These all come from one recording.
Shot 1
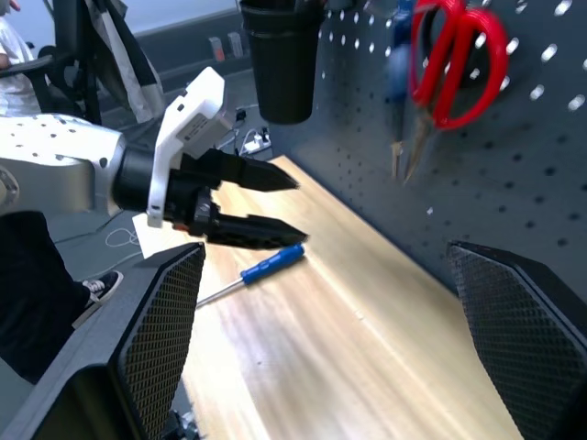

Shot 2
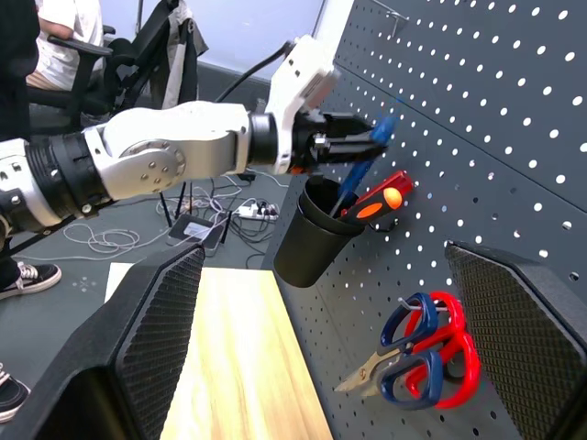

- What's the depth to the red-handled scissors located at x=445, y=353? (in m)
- 0.266 meters
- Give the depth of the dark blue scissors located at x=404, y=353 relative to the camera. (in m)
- 0.298 meters
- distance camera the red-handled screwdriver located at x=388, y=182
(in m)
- 0.360 meters
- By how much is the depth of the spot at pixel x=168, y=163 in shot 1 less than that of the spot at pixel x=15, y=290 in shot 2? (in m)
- 1.010 meters
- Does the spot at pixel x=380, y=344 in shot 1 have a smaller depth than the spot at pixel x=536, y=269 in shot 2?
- nope
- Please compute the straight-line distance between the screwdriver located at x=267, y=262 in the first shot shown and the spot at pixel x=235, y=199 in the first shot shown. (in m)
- 0.181 meters
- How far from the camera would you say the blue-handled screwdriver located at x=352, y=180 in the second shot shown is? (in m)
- 0.376 meters
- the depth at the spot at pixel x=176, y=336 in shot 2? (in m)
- 0.080 meters
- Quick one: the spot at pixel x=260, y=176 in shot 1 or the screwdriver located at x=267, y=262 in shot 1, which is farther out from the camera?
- the screwdriver located at x=267, y=262 in shot 1
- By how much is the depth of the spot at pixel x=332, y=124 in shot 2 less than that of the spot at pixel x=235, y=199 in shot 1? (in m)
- 0.260 meters
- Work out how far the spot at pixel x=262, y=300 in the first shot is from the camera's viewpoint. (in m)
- 0.426 meters
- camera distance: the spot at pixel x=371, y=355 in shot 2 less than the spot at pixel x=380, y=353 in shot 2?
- nope
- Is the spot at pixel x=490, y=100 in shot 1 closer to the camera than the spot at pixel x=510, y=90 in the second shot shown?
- yep
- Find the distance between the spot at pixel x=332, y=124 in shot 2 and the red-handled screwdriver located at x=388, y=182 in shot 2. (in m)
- 0.082 meters
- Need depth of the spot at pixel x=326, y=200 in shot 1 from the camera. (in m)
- 0.552 meters
